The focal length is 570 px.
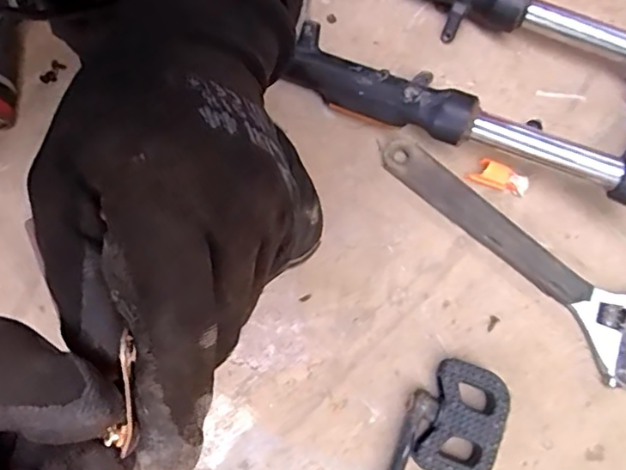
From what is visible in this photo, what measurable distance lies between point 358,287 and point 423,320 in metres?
0.061

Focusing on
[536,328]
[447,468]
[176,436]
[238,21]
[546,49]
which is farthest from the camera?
[546,49]

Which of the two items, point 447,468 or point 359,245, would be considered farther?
point 359,245

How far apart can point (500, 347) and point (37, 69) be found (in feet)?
1.636

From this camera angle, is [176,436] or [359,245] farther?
[359,245]

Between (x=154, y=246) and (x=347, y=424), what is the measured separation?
359mm

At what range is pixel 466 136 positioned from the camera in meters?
0.479

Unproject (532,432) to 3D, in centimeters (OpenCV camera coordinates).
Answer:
(17.8, 16.0, 46.5)

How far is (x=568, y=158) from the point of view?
1.511ft

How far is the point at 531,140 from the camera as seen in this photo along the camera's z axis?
1.553ft

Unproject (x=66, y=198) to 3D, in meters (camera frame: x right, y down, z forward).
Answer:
(-0.074, -0.011, 0.170)

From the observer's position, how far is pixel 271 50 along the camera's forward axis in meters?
0.220

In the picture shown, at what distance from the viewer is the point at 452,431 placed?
0.439m

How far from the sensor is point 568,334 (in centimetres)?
48.2

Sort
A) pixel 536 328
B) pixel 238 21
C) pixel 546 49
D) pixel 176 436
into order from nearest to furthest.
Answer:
pixel 176 436
pixel 238 21
pixel 536 328
pixel 546 49

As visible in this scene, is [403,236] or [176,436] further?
[403,236]

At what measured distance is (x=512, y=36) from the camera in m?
0.550

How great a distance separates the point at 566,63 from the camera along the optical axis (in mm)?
544

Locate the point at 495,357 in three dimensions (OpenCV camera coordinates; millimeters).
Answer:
(151, 102, 476)

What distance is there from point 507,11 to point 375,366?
0.341 metres

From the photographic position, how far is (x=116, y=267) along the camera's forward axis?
15.1 centimetres

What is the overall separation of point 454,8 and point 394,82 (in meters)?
0.113

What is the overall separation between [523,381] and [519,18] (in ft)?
1.056
